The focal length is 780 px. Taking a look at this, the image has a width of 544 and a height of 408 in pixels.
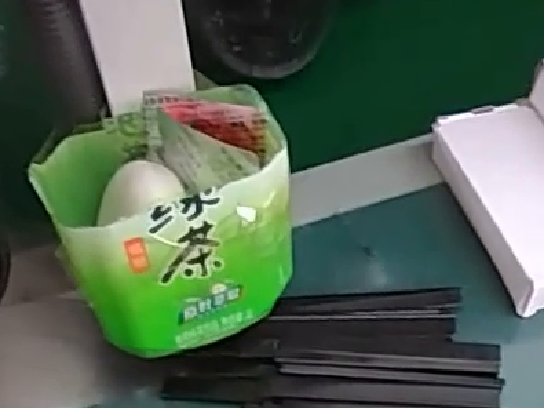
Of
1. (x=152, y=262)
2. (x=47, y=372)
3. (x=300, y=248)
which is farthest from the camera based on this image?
(x=300, y=248)

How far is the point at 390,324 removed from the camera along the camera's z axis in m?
0.416

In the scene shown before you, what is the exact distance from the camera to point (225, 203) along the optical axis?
32.5 centimetres

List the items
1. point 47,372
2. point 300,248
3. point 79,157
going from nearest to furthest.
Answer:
point 79,157 < point 47,372 < point 300,248

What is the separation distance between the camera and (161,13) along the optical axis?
1.093ft

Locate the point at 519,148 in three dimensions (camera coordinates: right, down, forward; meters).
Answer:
(0.157, -0.035, 0.491)

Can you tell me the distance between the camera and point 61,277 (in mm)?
461

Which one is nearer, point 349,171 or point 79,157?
point 79,157

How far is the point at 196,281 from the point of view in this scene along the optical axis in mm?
347

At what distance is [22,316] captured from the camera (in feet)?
1.424

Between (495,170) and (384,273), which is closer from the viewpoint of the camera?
(384,273)

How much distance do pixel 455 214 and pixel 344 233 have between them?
0.068 m

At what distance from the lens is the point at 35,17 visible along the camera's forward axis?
0.324 metres

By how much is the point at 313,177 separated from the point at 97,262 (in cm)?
20.5

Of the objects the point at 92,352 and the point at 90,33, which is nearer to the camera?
the point at 90,33

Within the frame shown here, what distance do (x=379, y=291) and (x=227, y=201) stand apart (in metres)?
0.145

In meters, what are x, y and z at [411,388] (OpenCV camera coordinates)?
(0.070, 0.092, 0.389)

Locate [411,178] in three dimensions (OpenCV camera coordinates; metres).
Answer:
(0.088, -0.016, 0.494)

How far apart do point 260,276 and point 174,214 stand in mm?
62

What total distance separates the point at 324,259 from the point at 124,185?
137 mm

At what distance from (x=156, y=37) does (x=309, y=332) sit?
0.174 metres

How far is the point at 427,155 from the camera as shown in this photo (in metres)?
0.500

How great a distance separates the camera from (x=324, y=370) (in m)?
0.397
